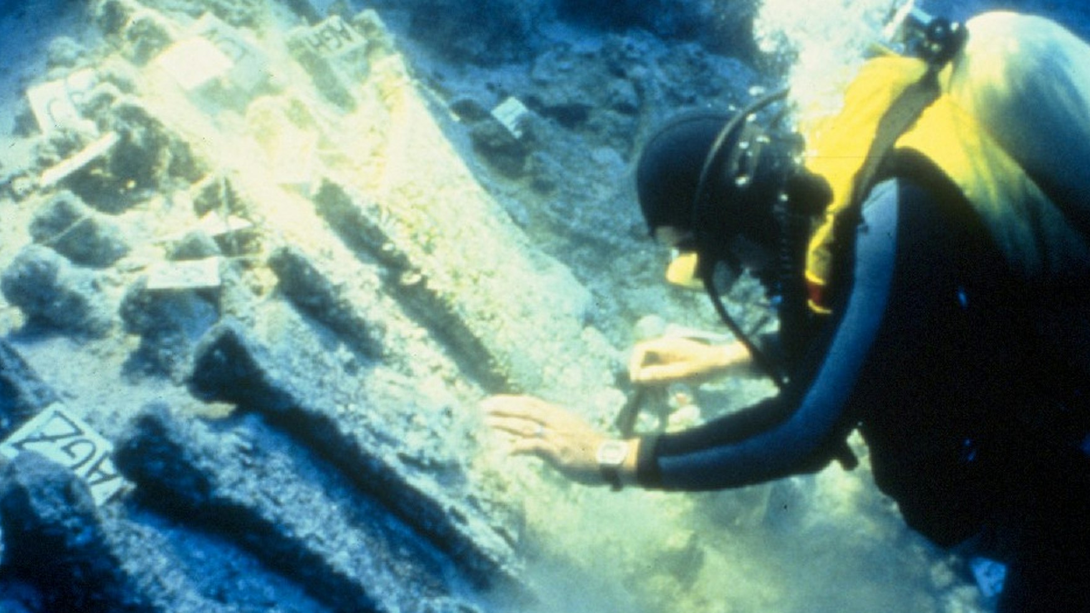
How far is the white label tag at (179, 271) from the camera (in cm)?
290.8
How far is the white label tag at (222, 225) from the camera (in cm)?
329.7
